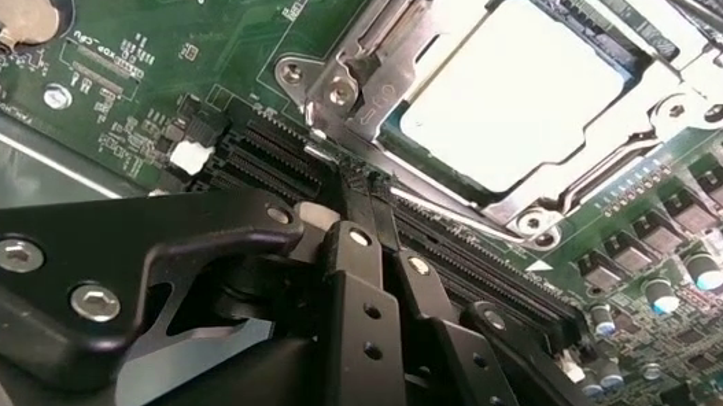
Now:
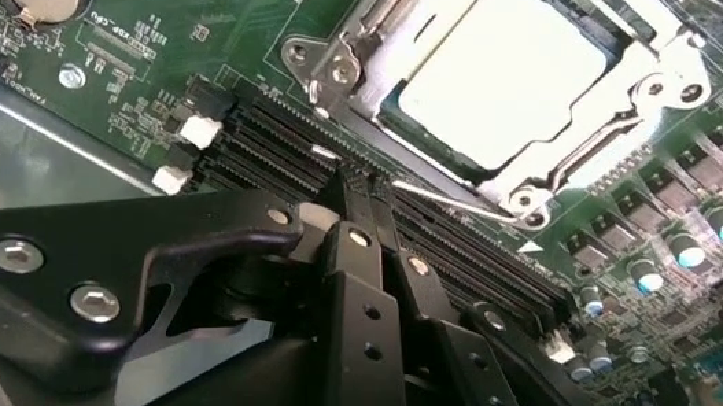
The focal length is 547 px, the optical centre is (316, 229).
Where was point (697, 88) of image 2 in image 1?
[722, 108]
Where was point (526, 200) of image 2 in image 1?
[535, 223]
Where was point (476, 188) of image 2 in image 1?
[482, 210]
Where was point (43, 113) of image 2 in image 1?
[29, 133]
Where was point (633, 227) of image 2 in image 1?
[648, 248]
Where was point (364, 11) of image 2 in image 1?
[361, 31]
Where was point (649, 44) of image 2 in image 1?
[671, 63]
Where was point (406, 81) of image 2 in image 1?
[408, 103]
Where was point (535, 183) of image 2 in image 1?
[545, 204]
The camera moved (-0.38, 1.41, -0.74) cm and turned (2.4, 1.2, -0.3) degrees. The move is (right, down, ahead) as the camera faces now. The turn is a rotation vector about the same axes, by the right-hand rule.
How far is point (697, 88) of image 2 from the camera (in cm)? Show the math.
Same point in image 1: (722, 108)
Lens distortion: small
With the camera's turn undone = (722, 108) rotated by (-2.4, -1.2, 0.3) degrees = (702, 135)
Parallax in y = 135 − 88 = 47 px
Pixels from centre = 135 − 229 = -94 px
Depth = (focal length × move down − pixels from centre × move ahead) ÷ parallax = (547 × 1.41 − (-94) × (-0.74)) ÷ 47 = (771.27 − 69.56) ÷ 47 = 701.71 ÷ 47 = 14.9 cm
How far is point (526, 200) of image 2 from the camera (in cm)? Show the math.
Same point in image 1: (535, 223)
Lens distortion: small
With the camera's turn undone = (535, 223) rotated by (-2.4, -1.2, 0.3) degrees = (522, 247)
Parallax in y = 247 − 200 = 47 px
Pixels from centre = 247 − 229 = 18 px
Depth = (focal length × move down − pixels from centre × move ahead) ÷ parallax = (547 × 1.41 − 18 × (-0.74)) ÷ 47 = (771.27 − (-13.32)) ÷ 47 = 784.59 ÷ 47 = 16.7 cm
